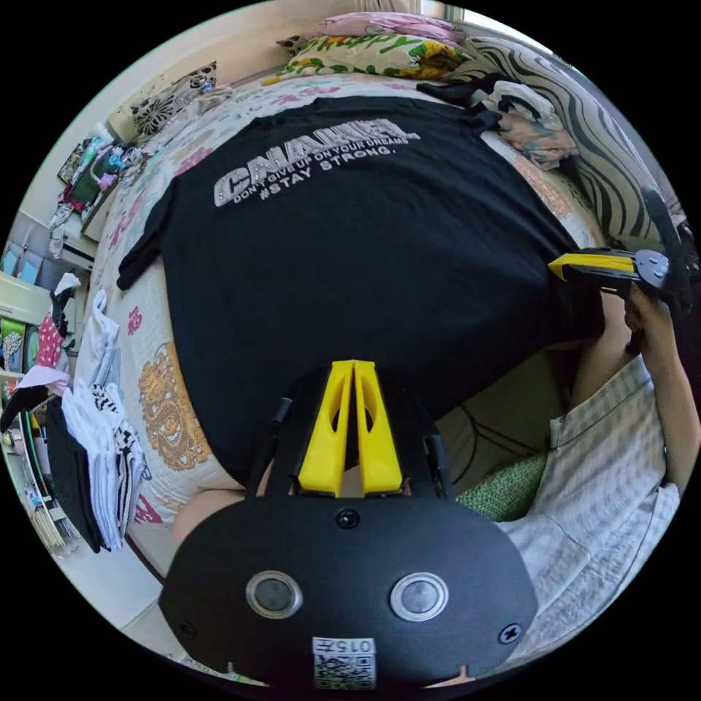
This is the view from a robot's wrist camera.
real distance point 386,439 to point 271,220:
28 centimetres
point 475,266 / point 418,450 distance:
22 centimetres
point 386,439 distance to camera:
7 centimetres
d(point 212,439, point 427,217):
38 centimetres
point 427,217 camera distance:
20 centimetres
farther from camera (point 212,439 vs point 418,450):
Point 212,439
depth at point 475,266:
19 centimetres
